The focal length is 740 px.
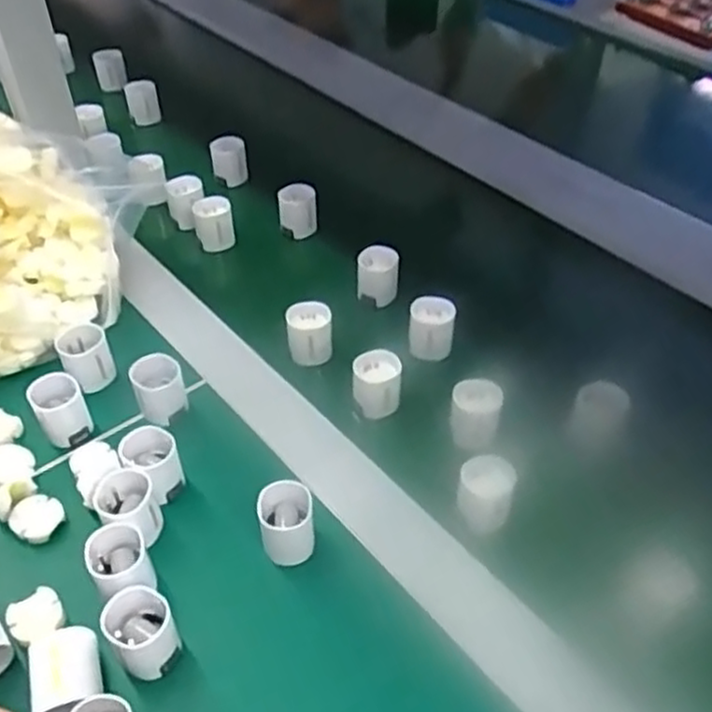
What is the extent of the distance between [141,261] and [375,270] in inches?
7.23

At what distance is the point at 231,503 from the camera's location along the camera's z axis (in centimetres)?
43.9

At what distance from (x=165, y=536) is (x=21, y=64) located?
3.330 feet

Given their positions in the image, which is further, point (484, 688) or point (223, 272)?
point (223, 272)

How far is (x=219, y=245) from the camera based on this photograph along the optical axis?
612mm

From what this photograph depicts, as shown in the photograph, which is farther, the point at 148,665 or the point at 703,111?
the point at 703,111

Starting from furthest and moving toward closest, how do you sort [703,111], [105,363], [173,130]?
[703,111]
[173,130]
[105,363]

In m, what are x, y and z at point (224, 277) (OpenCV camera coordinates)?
(-0.115, -0.069, 0.650)

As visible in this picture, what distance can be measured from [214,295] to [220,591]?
0.321m

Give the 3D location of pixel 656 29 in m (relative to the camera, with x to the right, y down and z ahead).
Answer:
(0.389, -0.423, 0.962)

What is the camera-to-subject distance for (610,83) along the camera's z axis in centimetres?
172.6

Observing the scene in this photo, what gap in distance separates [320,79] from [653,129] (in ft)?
3.773

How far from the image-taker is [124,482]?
1.324 feet

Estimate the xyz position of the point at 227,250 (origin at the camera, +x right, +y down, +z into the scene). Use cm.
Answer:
(-11.1, -9.0, 63.8)

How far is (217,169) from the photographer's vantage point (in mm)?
675

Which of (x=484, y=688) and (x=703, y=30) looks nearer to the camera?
(x=484, y=688)

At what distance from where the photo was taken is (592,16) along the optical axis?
1002 millimetres

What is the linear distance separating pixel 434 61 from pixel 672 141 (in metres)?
0.756

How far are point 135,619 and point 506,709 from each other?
18.0 centimetres

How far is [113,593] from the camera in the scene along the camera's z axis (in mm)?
350

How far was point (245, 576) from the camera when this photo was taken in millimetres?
403

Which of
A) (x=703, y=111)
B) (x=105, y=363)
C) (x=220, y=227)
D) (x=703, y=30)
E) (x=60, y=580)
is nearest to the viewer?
(x=60, y=580)

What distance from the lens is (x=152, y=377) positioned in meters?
0.459
